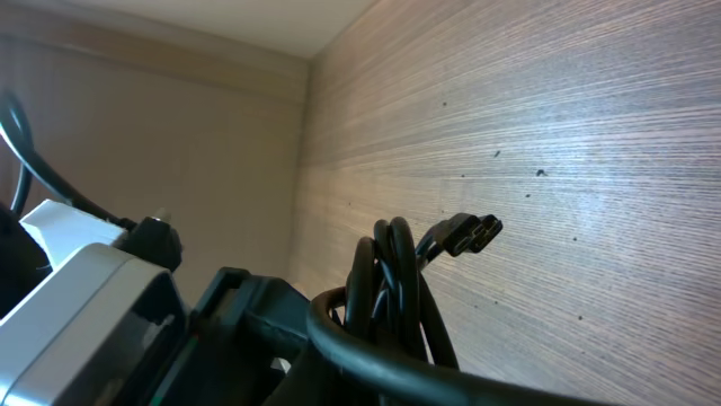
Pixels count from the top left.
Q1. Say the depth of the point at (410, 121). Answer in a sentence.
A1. Measured from the camera, the point at (410, 121) is 18.5 in away.

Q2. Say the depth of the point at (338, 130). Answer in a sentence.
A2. Measured from the camera, the point at (338, 130) is 27.8 in away.

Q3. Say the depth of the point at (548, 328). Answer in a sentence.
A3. Measured from the camera, the point at (548, 328) is 10.6 in away.

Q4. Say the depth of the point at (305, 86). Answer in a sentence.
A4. Measured from the camera, the point at (305, 86) is 37.2 in away.

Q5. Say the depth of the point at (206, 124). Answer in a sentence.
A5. Measured from the camera, the point at (206, 124) is 34.3 in away.

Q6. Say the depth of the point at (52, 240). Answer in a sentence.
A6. Measured from the camera, the point at (52, 240) is 3.8 in away.

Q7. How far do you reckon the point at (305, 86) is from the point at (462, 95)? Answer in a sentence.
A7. The actual distance between the point at (305, 86) and the point at (462, 95) is close to 25.3 in.

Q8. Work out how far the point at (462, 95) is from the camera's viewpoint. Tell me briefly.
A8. The depth of the point at (462, 95) is 15.0 in.

